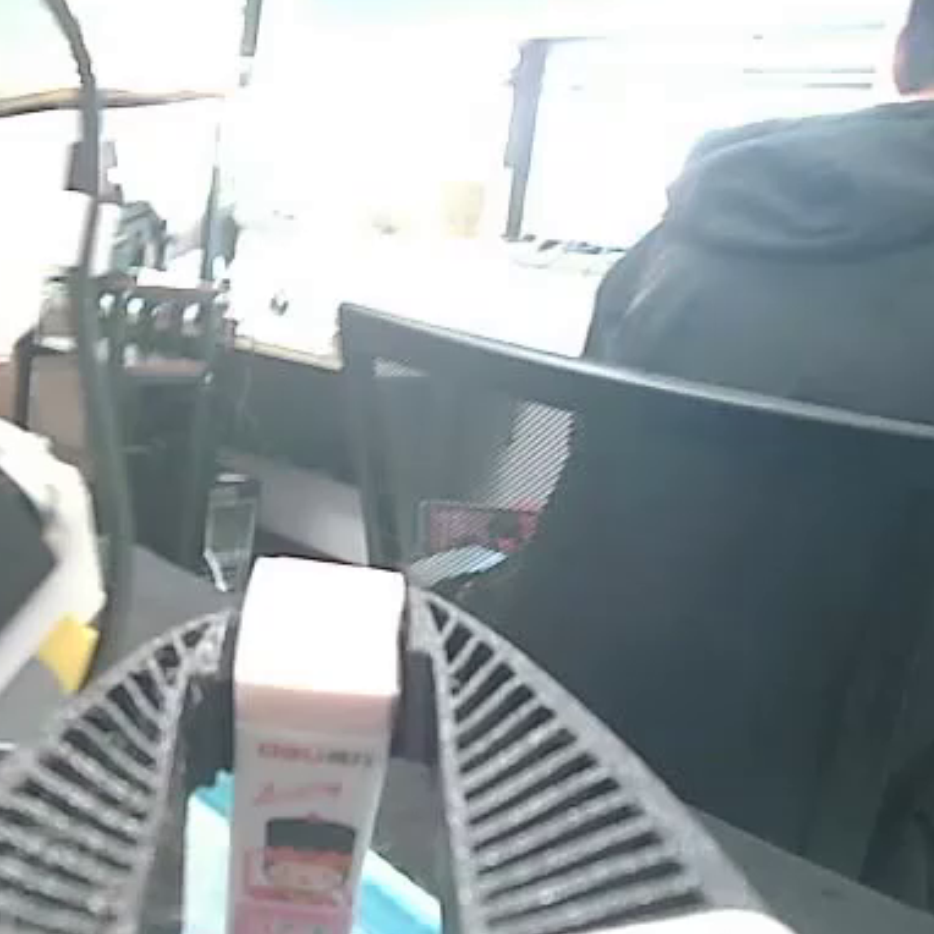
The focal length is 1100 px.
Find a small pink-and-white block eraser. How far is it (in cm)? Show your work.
Location: (311, 810)
Edge pixels: (233, 758), (384, 776)
Size in pixels = sqrt((384 - 233)**2 + (776 - 758)**2) = 152 px
True size ~ 1.8 cm
Distance from the camera = focal length * true size / size in pixels = 1100 * 1.8 / 152 = 13.0 cm
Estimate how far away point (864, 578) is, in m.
0.664
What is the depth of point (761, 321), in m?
0.773
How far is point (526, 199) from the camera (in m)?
2.494
